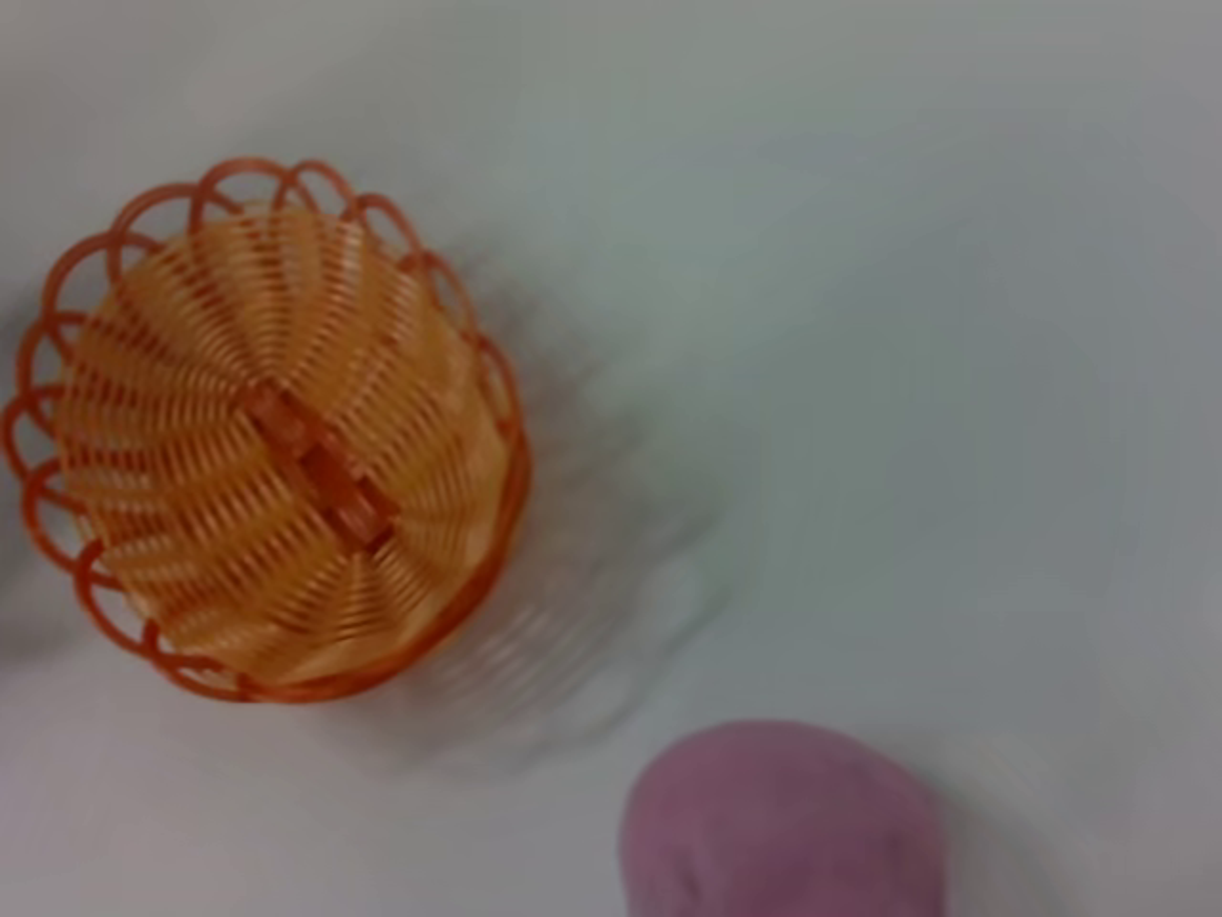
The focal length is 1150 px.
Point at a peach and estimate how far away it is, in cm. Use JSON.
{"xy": [785, 826], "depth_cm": 20.9}
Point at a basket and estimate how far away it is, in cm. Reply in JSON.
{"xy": [258, 432], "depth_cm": 33.9}
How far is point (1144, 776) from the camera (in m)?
0.238
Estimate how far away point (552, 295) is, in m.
0.342
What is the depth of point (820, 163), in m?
0.338
